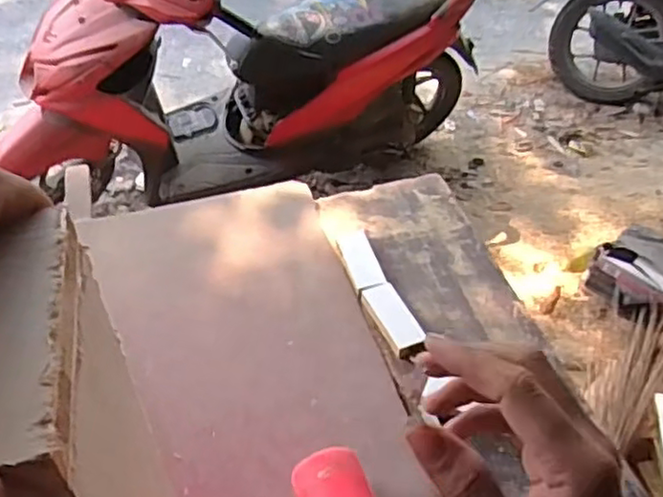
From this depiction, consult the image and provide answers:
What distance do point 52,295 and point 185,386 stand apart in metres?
0.593

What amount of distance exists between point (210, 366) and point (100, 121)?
1.191m

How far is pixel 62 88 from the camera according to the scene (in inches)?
67.38

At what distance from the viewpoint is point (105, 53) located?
1655 millimetres

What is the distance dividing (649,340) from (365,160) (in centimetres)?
115.3

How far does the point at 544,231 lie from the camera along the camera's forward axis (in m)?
2.333

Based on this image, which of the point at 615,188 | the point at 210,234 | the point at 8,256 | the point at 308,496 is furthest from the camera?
the point at 615,188

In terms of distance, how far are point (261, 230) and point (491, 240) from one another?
149.8 centimetres

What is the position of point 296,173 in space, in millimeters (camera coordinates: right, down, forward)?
(-133, -281, 2511)

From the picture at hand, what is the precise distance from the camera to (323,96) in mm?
2195

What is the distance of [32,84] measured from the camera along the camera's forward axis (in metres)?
1.762

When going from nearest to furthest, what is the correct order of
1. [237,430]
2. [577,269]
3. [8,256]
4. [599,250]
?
1. [8,256]
2. [237,430]
3. [599,250]
4. [577,269]

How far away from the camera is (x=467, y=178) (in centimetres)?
273.5

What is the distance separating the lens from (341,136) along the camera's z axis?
2431 mm

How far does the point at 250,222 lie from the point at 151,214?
152 millimetres

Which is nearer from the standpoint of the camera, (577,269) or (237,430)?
(237,430)

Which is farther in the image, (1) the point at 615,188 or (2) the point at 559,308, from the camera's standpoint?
(1) the point at 615,188

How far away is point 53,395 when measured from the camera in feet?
0.591

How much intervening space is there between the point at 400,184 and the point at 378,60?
4.062ft

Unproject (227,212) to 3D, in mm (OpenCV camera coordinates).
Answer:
(-158, -54, 1010)

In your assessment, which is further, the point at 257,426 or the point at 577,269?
the point at 577,269

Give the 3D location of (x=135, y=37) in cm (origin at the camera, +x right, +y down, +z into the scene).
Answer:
(-49.3, -53.0, 166.4)

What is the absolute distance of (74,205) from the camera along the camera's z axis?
1.034 metres
